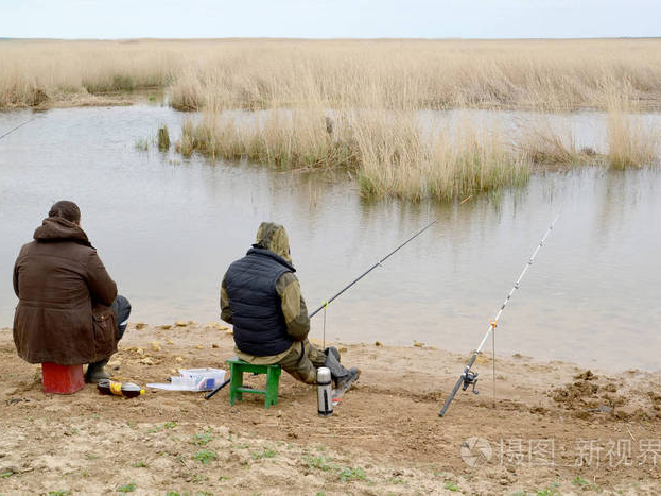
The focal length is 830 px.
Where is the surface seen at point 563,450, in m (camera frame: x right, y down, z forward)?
(1.11, 0.96, 3.96)

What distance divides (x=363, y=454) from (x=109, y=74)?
26.9 m

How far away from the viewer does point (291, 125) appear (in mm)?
14167

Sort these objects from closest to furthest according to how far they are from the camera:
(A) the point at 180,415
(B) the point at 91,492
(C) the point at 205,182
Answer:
(B) the point at 91,492 → (A) the point at 180,415 → (C) the point at 205,182

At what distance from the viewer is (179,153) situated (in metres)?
15.6

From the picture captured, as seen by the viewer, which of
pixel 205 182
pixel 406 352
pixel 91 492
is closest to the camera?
pixel 91 492

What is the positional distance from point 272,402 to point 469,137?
25.7 ft

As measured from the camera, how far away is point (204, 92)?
63.4 feet

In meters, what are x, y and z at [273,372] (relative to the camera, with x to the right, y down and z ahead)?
(-0.32, 0.69, 4.62)

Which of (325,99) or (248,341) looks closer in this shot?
(248,341)

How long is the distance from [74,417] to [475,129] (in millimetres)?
8995

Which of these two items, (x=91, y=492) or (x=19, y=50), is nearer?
(x=91, y=492)

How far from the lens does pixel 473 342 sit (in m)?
6.34

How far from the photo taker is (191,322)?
668 centimetres

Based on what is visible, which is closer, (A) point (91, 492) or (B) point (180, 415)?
(A) point (91, 492)

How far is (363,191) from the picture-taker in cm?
1179

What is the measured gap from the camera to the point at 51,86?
80.8 ft

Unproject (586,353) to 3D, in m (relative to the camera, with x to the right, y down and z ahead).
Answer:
(1.86, 0.76, 6.08)

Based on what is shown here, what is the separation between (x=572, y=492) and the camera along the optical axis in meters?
3.47

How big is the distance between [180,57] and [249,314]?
3040cm

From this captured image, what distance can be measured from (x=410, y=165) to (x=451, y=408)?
23.6 feet

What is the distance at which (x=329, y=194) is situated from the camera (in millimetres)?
12250

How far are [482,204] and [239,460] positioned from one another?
328 inches
